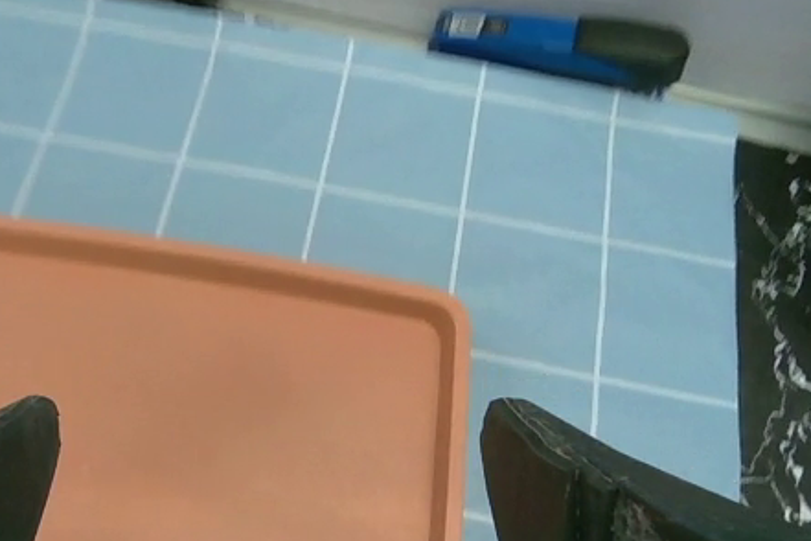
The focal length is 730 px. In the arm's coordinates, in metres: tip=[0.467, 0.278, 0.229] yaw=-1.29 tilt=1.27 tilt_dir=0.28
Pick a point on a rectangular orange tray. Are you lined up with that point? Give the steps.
Rectangular orange tray: pixel (256, 506)
Where the gripper would land if it went straight down: (287, 528)
Error right in the picture ≈ -0.014 m
Error up in the picture ≈ 0.009 m
Picture right, in the arm's axes = (cos(yaw), sin(yaw)) = (cos(-1.29), sin(-1.29)) = (0.277, -0.961)
Picture up, in the arm's axes = (-sin(yaw), cos(yaw)) = (0.961, 0.277)
Move = error right · picture right + error up · picture up = -0.014 · (0.277, -0.961) + 0.009 · (0.961, 0.277) = (0.005, 0.016) m
Target = tip + move = (0.467, 0.278) + (0.005, 0.016) = (0.472, 0.294) m
Distance to move = √(0.005² + 0.016²) = 0.017 m
Lined up (within 0.02 m)? 0.017 < 0.02, so yes
